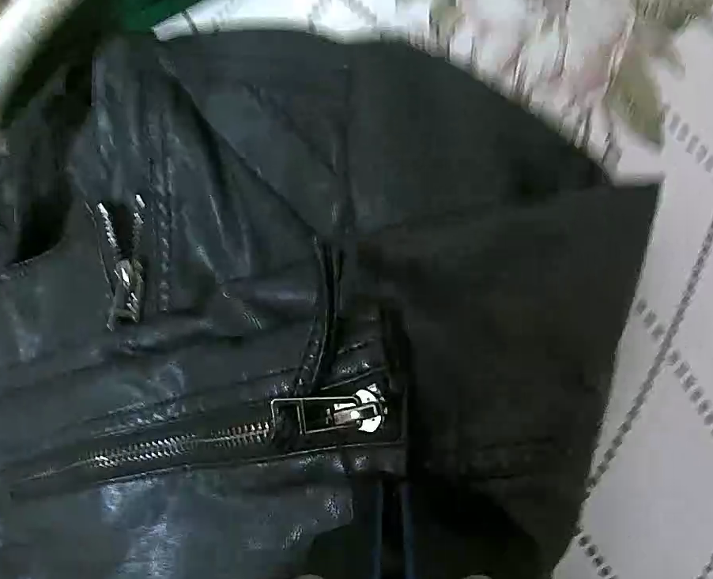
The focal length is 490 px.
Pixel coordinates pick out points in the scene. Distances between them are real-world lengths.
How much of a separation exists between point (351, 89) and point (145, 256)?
0.279ft

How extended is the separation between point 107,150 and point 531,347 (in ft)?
0.533

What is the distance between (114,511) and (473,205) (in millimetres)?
144

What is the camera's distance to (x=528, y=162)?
12.9 centimetres

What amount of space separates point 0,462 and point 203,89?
162 mm

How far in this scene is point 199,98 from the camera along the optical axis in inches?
6.51

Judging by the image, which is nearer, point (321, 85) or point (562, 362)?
point (562, 362)

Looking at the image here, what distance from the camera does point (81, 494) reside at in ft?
0.455

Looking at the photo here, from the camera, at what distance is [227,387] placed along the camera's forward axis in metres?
0.132

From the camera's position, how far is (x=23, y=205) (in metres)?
0.164

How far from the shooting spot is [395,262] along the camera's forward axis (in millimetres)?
127

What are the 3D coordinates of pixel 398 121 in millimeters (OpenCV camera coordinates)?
(12, -51, 143)

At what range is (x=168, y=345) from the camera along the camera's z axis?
0.464 feet

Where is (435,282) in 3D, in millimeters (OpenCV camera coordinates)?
(20, -2, 122)

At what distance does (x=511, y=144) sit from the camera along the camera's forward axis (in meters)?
0.131

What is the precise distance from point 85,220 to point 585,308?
0.166 meters

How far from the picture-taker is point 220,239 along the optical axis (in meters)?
0.149

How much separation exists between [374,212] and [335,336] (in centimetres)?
3.7

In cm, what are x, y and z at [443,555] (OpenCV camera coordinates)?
(1.5, 4.7, 7.7)
